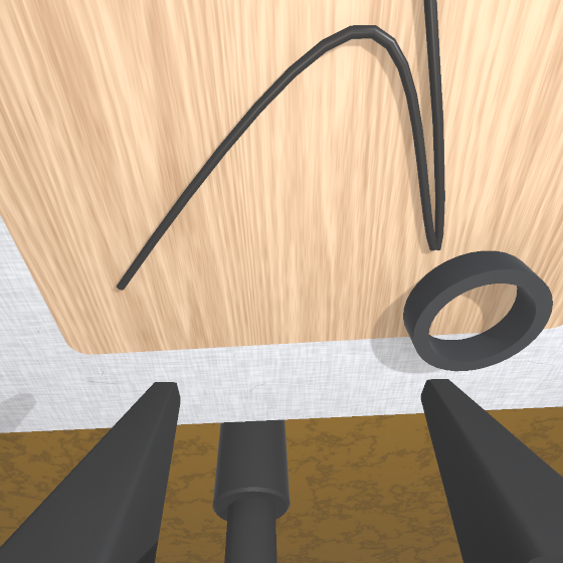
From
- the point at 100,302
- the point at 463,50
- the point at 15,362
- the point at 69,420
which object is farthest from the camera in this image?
the point at 69,420

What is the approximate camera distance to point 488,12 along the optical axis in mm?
180

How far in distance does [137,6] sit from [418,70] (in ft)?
0.465

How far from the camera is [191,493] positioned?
5.584ft

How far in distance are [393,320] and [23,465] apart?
1.810 metres

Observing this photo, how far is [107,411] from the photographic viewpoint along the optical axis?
0.346m

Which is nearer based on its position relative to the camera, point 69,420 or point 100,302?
point 100,302

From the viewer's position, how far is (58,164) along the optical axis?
0.213 meters

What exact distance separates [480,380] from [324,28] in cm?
31.7

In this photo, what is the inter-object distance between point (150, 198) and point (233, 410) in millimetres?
218

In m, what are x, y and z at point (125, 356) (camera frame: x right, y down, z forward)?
(-0.129, 0.062, 0.305)

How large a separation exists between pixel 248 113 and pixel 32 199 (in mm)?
141

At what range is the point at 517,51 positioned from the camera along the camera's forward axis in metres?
0.191

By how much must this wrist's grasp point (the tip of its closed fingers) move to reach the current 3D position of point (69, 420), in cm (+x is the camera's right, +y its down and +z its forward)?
(-20.8, 9.1, 21.2)

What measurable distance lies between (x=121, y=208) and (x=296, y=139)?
0.378 feet

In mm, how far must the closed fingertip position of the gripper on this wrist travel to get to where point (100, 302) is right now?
194

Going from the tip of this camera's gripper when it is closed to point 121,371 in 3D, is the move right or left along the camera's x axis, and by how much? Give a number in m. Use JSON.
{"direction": "left", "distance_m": 0.144}

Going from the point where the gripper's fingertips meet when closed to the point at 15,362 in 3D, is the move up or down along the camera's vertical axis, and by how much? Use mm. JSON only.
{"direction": "down", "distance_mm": 26}

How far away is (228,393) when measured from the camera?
33.9 centimetres

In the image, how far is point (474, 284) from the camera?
247mm

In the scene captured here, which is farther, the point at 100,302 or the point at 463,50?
the point at 100,302

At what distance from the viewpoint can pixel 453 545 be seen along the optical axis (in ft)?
7.293

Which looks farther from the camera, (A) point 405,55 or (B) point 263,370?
(B) point 263,370

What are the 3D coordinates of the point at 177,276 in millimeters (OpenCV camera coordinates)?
(-73, -3, 261)

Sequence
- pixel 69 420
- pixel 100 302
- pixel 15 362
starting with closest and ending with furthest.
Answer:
1. pixel 100 302
2. pixel 15 362
3. pixel 69 420

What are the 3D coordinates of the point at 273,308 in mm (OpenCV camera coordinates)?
(-6, 20, 282)

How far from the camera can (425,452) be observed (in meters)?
1.596
